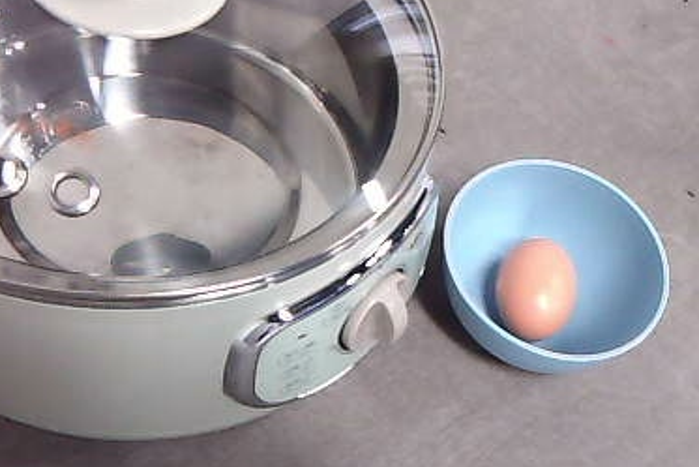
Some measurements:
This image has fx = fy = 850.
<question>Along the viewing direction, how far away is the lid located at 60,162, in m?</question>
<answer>Around 0.402 metres.</answer>
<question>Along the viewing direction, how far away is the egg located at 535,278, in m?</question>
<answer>Around 0.443 metres.</answer>
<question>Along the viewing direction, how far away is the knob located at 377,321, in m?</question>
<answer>Around 0.339 metres.</answer>
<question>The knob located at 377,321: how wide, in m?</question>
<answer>0.035 metres, roughly.</answer>
